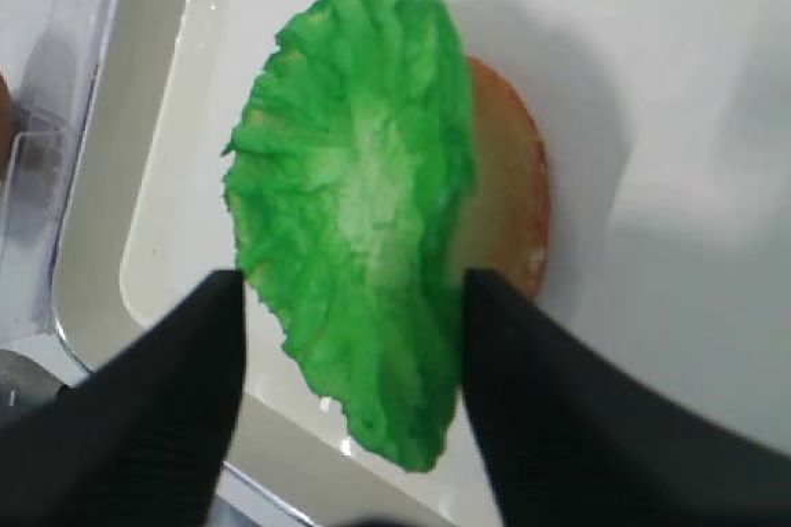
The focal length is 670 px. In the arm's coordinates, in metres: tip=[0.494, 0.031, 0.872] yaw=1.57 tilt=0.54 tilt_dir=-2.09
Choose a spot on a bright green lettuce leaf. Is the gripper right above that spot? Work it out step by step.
Bright green lettuce leaf: pixel (348, 182)
Spot straight below the gripper: (352, 313)
Error right in the image ≈ 0.001 m
Error up in the image ≈ 0.024 m
Image right, in the arm's axes = (cos(yaw), sin(yaw)) = (cos(1.57), sin(1.57)) = (0.001, 1.000)
Image up, in the arm's axes = (-sin(yaw), cos(yaw)) = (-1.000, 0.001)
Move = error right * image right + error up * image up = 0.001 * (0.001, 1.000) + 0.024 * (-1.000, 0.001) = (-0.024, 0.001) m
Goal = tip + move = (0.494, 0.031) + (-0.024, 0.001) = (0.470, 0.032) m
Length of the move = sqrt((-0.024)^2 + 0.001^2) = 0.024 m
Lined up (within 0.02 m)? 0.024 >= 0.02, so no
